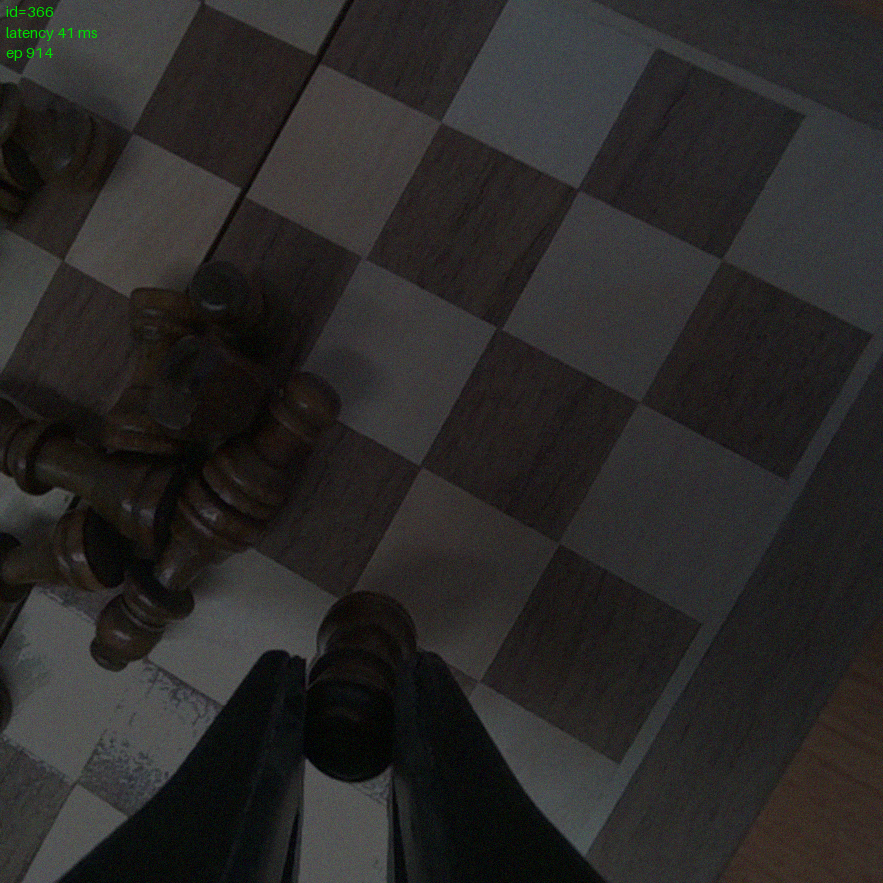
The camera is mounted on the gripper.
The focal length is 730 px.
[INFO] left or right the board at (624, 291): right
